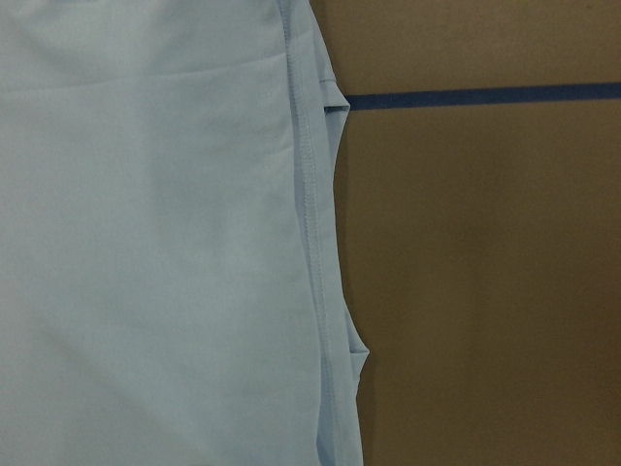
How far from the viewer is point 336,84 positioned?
0.289 m

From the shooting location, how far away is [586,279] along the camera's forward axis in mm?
272

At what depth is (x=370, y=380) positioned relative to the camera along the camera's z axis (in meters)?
0.291

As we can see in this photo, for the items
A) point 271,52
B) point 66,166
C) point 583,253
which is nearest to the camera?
point 583,253

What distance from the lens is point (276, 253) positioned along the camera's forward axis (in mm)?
297

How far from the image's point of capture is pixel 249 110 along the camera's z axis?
0.298 metres

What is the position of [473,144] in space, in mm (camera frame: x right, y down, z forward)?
(101, -55, 280)

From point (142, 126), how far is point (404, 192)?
0.184 metres

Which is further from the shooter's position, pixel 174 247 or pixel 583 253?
pixel 174 247

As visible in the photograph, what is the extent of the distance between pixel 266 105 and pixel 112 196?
0.412 ft

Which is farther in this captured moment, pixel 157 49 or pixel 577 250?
pixel 157 49

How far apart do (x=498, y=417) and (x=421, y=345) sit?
0.064 m

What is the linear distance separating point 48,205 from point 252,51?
0.596 ft

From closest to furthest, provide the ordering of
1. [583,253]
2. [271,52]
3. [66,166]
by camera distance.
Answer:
[583,253]
[271,52]
[66,166]

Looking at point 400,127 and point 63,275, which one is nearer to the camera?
point 400,127

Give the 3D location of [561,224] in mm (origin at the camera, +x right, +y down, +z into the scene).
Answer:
(152, -4, 273)

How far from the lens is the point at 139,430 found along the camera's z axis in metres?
0.312

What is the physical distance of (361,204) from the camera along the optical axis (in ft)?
0.954

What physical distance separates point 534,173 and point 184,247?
23.0 cm

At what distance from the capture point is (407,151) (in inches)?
11.27

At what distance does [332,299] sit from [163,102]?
0.578ft

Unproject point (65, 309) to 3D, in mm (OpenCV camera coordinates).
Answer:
(-175, 55, 319)

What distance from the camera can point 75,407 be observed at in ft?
1.048
